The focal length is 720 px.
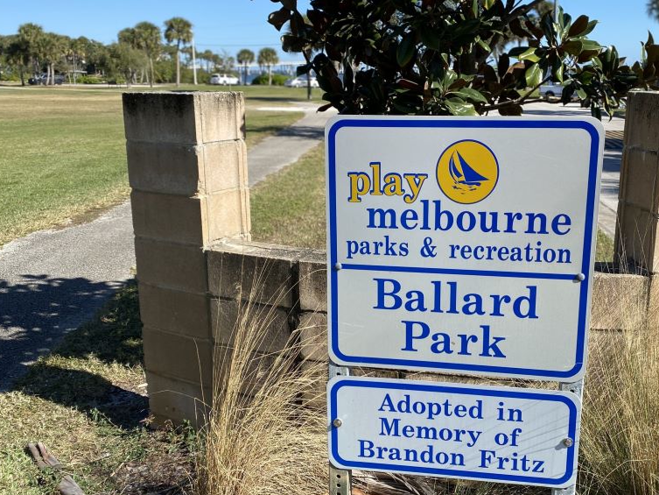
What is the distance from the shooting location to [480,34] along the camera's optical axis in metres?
2.90

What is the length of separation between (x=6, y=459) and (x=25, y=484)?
28 centimetres

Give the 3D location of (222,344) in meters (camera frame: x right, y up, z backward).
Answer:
(-0.55, -0.50, -3.75)

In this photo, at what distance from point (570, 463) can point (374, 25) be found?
1.94 metres

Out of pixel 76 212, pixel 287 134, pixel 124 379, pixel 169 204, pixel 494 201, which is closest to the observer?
pixel 494 201

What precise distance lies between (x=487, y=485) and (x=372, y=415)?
2.67 ft

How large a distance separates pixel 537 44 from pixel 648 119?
75 cm

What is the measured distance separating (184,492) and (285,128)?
21.6 m

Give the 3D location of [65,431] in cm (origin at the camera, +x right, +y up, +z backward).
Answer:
(-145, -101, -405)

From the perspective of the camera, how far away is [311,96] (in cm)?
5768

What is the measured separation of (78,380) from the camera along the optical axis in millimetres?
4668

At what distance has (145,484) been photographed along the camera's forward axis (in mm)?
3471

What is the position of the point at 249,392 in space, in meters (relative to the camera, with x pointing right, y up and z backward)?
(-0.40, -0.74, -3.69)

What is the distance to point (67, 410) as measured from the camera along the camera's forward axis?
429 centimetres

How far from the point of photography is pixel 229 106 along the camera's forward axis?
12.4ft

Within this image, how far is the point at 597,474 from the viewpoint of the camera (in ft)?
8.53

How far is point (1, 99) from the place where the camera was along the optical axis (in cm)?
4735

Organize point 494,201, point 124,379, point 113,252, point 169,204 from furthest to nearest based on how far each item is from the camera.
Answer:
point 113,252, point 124,379, point 169,204, point 494,201

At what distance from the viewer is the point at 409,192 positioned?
1995 millimetres

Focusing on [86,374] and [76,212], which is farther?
[76,212]

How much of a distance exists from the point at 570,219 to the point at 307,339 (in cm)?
182

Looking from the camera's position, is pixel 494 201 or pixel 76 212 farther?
pixel 76 212

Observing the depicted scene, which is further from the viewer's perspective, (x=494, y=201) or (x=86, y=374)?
(x=86, y=374)
